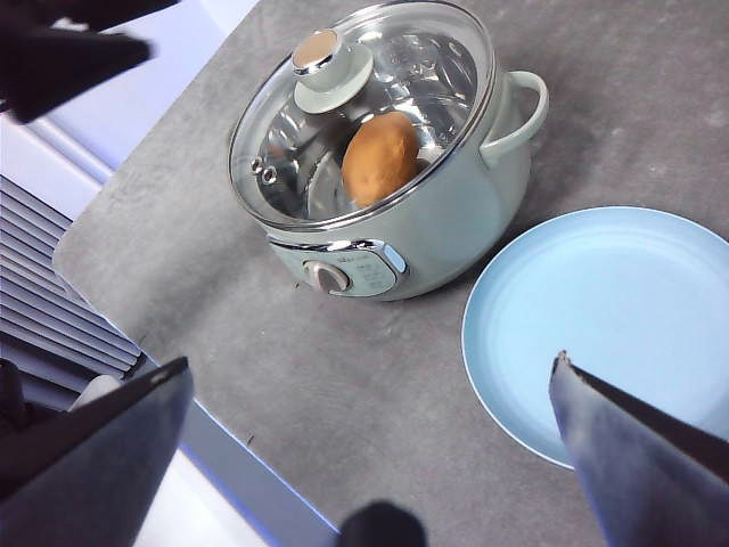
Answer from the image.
### How far must the end effector travel sideways and vertically to aim directly at the lid @ (x=416, y=59), in meters? Reply in plain English.
Go 0.039 m right and 0.082 m up.

### Please report the left/right offset of the rounded golden-brown potato from the gripper. Answer in meters. Reply in plain English.
0.005 m right, roughly.

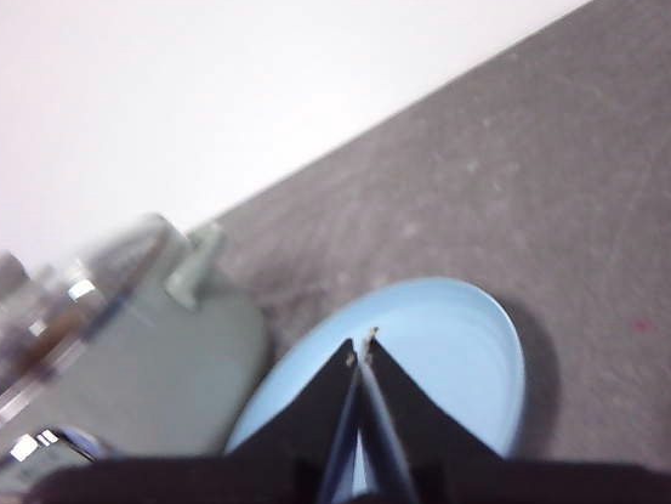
### Please report the left/right offset of the lid @ (x=39, y=315) from the gripper. Answer in meters. Reply in plain English.
0.236 m left, roughly.

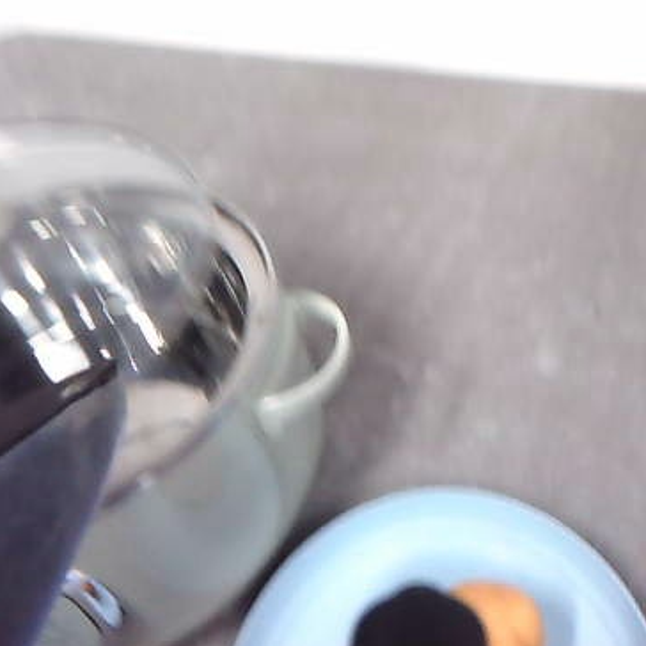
### Please report the left/right offset of the plate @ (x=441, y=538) from the gripper. Answer in meters. Reply in plain English.
0.019 m right, roughly.

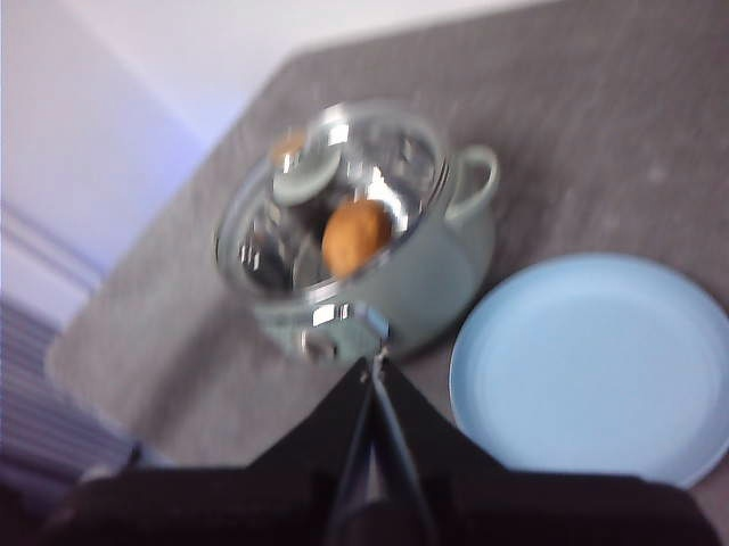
### Please report the left/right offset of the rounded golden-brown potato from the gripper. Answer in meters. Reply in plain English.
0.013 m left, roughly.

